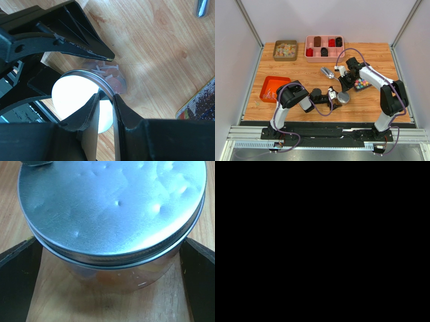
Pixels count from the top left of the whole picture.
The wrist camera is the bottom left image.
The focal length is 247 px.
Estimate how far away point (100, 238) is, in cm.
8.8
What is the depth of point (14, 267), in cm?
10.8
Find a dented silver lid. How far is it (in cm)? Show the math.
Location: (116, 177)
Opposite edges: (19, 180), (205, 180)
Size in pixels = 205 - 19 = 186 px
Physical size ~ 7.6 cm
Depth = focal length * physical size / size in pixels = 247 * 7.6 / 186 = 10.1 cm
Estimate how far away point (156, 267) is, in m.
0.12
